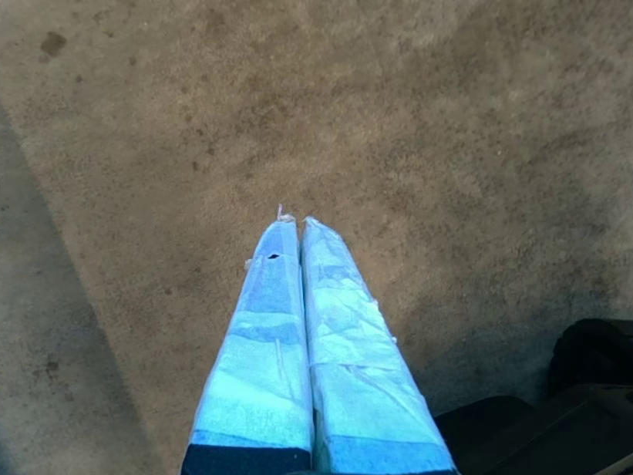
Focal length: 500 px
Q1. What's the z-distance of the point at [448, 181] from the camera? I need it in cm. Answer in JSON.
A1. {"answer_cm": 50.2}

Q2. Depth order question: does the point at [54, 30] come after the point at [451, 364] going away from the camera? Answer in JSON.
A2. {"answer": false}

Q3. Could you estimate how far the point at [122, 227] is from the camera? I need it in cm. Answer in JSON.
A3. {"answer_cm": 47.7}

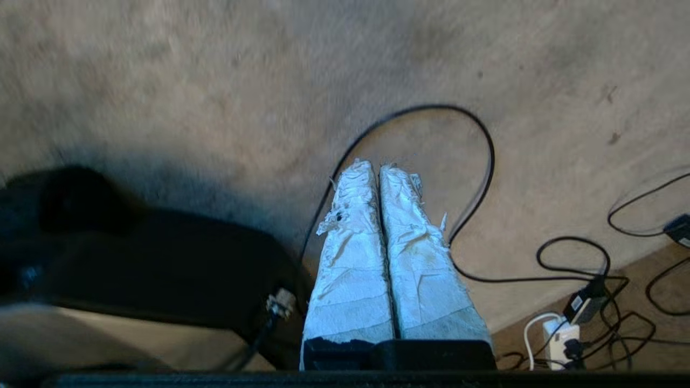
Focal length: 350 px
Q4. What's the z-distance of the point at [463, 253] from the camera? I need it in cm. Answer in JSON.
A4. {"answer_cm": 63.0}

Q5. Depth order question: does the point at [29, 286] come after the point at [468, 120] going away from the camera? Answer in JSON.
A5. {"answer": false}

Q6. Could you estimate how far the point at [250, 276] is from the camera? I need it in cm. Answer in JSON.
A6. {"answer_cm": 38.4}

